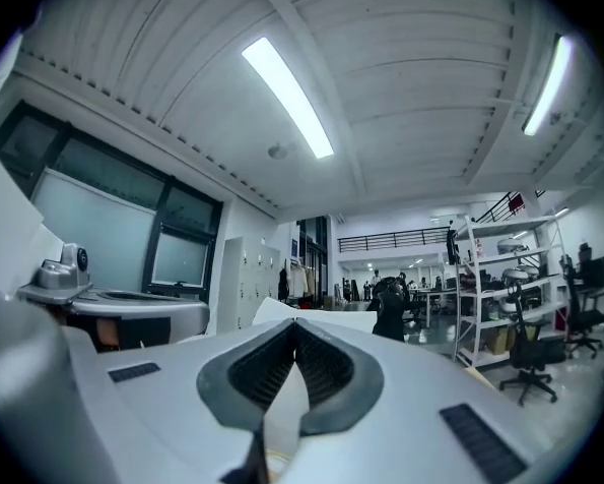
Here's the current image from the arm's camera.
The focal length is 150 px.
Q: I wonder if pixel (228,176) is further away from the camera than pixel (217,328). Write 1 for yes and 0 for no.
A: 1
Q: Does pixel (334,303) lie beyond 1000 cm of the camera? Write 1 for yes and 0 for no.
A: 0
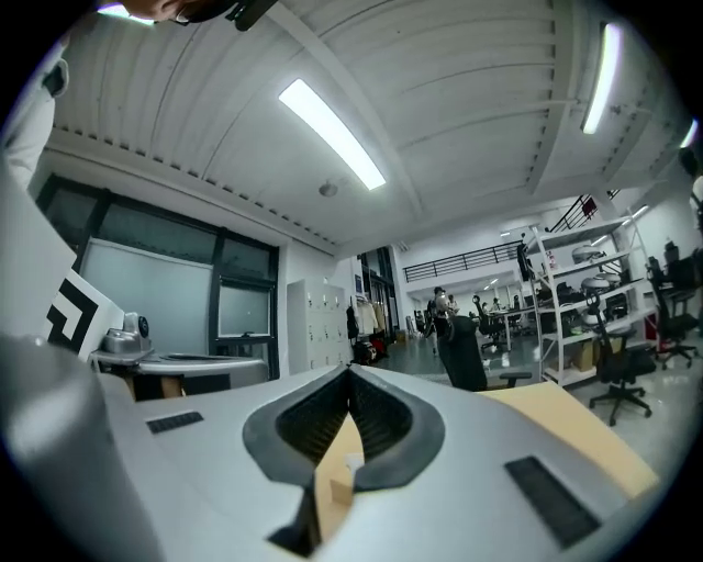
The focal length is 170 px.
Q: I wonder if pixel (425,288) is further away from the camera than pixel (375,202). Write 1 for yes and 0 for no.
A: 1
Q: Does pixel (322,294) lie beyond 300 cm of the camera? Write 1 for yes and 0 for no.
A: 0
